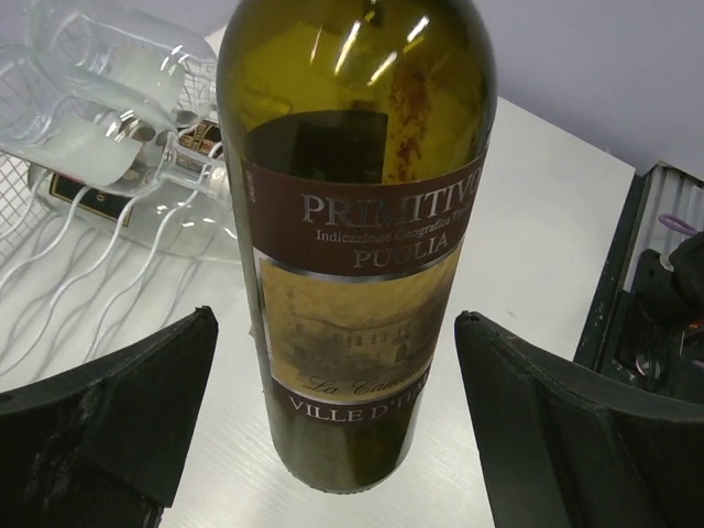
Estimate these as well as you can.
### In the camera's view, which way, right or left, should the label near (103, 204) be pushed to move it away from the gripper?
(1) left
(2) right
1

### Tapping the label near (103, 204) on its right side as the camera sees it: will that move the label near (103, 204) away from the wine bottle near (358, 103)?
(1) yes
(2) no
1

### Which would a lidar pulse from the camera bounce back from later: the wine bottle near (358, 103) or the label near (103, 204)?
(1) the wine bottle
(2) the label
2

